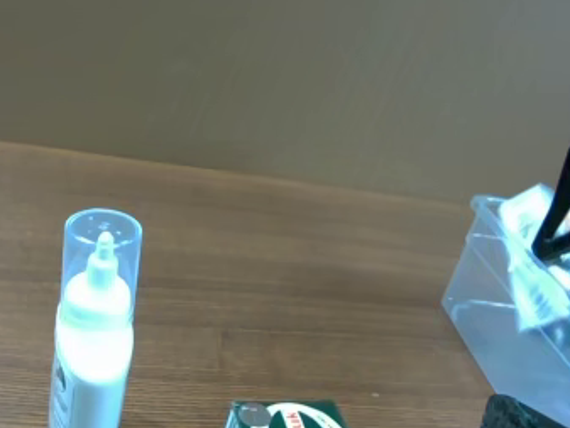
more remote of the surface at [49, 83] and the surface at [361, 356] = the surface at [49, 83]
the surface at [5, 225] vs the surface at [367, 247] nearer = the surface at [5, 225]
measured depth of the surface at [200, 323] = 38.5 cm
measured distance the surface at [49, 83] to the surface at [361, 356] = 40.2 cm
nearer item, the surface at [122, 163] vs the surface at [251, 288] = the surface at [251, 288]
